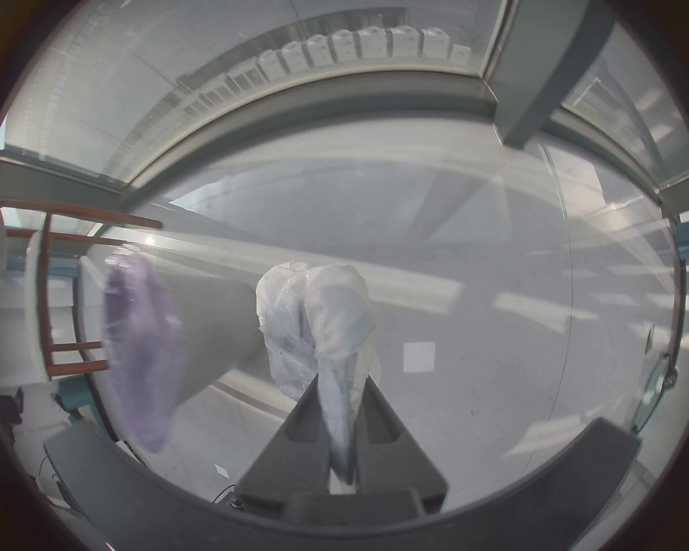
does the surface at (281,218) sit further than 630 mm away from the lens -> no
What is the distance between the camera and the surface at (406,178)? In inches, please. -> The depth is 11.3 in.
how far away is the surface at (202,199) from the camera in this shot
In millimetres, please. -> The depth is 373 mm.
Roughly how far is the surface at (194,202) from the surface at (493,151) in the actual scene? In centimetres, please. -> Roughly 68.8 cm.
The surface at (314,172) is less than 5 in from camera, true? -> no
